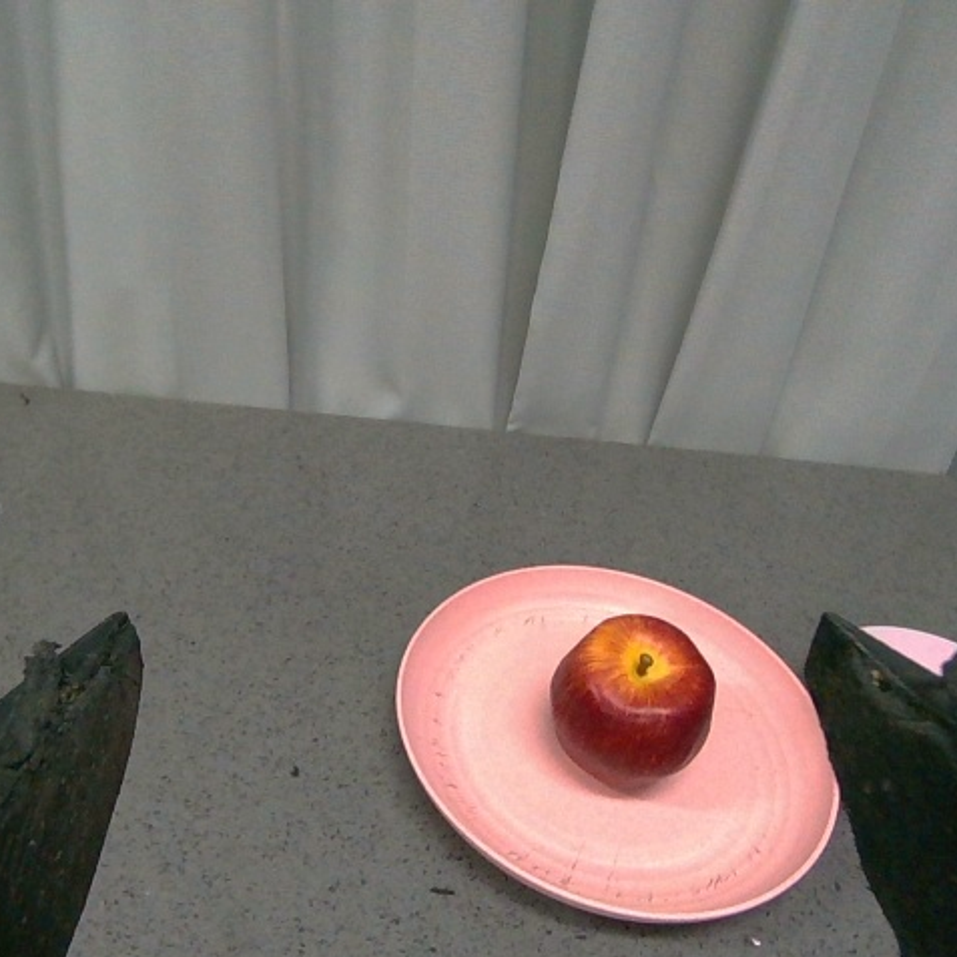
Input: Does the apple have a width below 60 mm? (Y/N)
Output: N
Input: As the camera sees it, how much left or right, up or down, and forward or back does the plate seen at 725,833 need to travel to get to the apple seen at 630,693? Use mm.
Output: Left by 52 mm; up by 74 mm; back by 16 mm
